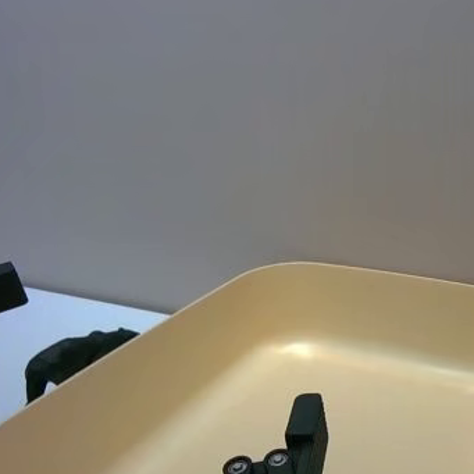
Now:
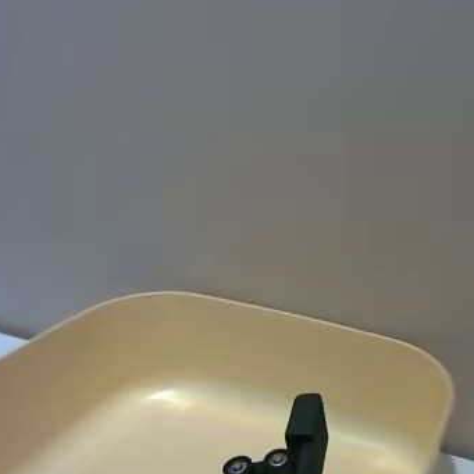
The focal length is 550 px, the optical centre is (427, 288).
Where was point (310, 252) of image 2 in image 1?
[417, 221]
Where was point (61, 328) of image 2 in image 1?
[229, 285]
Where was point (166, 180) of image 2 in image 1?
[302, 171]
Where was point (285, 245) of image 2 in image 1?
[397, 217]
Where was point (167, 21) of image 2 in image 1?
[315, 49]
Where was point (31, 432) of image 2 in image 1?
[211, 364]
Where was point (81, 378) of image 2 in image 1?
[240, 327]
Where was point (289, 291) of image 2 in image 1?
[398, 255]
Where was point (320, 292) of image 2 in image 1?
[424, 254]
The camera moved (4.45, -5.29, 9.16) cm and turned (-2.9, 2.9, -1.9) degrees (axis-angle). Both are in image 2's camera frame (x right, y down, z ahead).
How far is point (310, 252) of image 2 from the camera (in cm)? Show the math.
Same point in image 1: (417, 221)
Lens distortion: small
Without the rotation = (417, 221) rotated by (2.9, -2.9, 1.9) degrees = (392, 192)
Parallax in x = 392 - 310 = 82 px
Pixels from centre = 392 - 427 = -35 px
Depth = (focal length × move right - pixels from centre × move ahead) / parallax = (550 × 4.45 - (-35) × 9.16) / 82 = (2447.5 - (-320.6)) / 82 = 2768.1 / 82 = 33.8 cm
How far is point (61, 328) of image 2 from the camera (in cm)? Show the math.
Same point in image 1: (229, 285)
Lens distortion: small
Without the rotation = (229, 285) rotated by (2.9, -2.9, 1.9) degrees = (197, 250)
Parallax in x = 197 - 61 = 136 px
Pixels from centre = 197 - 427 = -230 px
Depth = (focal length × move right - pixels from centre × move ahead) / parallax = (550 × 4.45 - (-230) × 9.16) / 136 = (2447.5 - (-2106.8)) / 136 = 4554.3 / 136 = 33.5 cm
